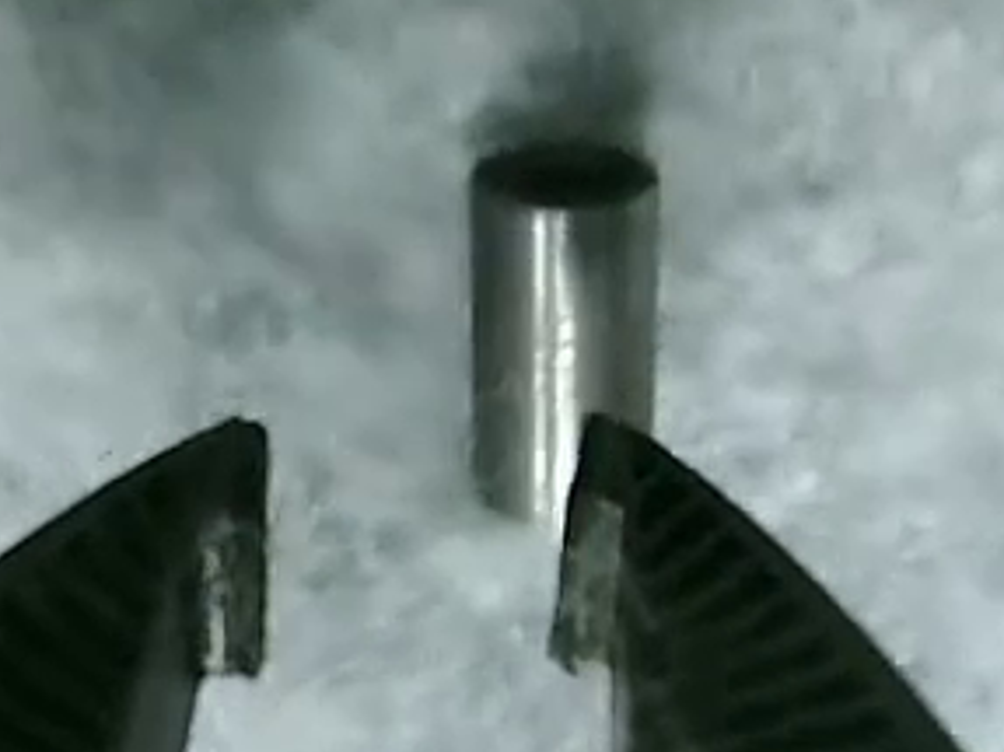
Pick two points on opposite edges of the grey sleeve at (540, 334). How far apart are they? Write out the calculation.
True span ≈ 1.7 cm
Edge pixels: (474, 334), (655, 334)
Apparent span = 655 − 474 = 181 px
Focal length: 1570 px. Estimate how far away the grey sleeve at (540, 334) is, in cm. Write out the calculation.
Distance from the camera = focal length × true span ÷ apparent span = 1570 × 1.7 ÷ 181 = 14.7 cm
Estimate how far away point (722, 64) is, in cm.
15.5
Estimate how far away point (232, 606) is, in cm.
11.6
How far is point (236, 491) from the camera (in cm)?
11.7
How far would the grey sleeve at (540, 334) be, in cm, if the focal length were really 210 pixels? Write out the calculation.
Distance from the camera = focal length × true span ÷ apparent span = 210 × 1.7 ÷ 181 = 2.0 cm
